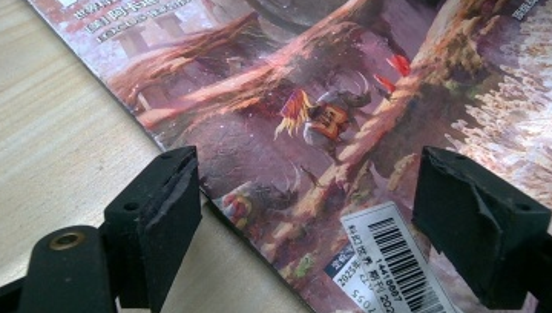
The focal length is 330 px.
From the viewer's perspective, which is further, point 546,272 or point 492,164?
point 492,164

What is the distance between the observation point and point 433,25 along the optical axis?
0.157 meters

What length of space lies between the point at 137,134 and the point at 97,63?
40 millimetres

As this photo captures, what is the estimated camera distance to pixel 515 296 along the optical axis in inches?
2.65

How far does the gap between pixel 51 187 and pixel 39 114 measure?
0.032 m

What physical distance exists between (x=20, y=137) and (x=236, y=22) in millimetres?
97

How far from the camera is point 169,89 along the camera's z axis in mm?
132

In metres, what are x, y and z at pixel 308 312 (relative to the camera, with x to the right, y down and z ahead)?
(0.010, 0.045, 0.097)

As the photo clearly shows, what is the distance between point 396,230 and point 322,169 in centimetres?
3.2

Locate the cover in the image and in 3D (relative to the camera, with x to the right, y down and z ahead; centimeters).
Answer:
(339,85), at (2.7, -3.0, 13.9)

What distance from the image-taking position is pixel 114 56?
138 mm

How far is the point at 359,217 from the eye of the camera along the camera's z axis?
11.0cm

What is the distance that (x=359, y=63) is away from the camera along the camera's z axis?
0.146m

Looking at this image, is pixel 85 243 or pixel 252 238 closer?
pixel 85 243

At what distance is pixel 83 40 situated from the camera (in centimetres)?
14.1

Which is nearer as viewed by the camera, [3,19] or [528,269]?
[528,269]

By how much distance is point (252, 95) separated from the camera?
0.438ft

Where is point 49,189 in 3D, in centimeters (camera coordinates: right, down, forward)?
(-7.4, 1.1, 10.9)
